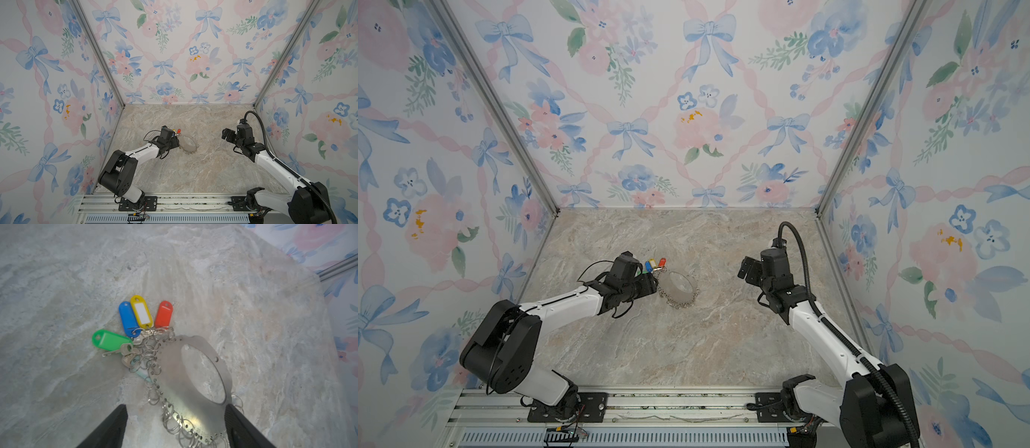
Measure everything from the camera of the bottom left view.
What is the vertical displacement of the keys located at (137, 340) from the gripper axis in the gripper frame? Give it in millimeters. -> 8 mm up
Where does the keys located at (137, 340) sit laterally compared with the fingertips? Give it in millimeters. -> 51 mm to the left
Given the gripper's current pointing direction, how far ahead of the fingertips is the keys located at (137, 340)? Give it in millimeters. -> 94 mm
